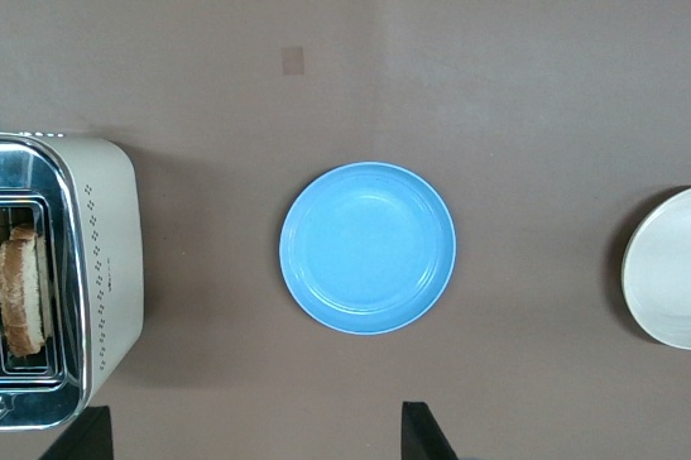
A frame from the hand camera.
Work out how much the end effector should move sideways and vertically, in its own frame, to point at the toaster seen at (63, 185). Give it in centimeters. 16.5 cm to the left, 7.6 cm up
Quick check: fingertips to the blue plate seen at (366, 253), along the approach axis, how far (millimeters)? About 402 mm
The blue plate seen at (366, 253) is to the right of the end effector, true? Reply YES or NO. YES
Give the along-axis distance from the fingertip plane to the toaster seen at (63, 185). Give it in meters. About 0.218 m
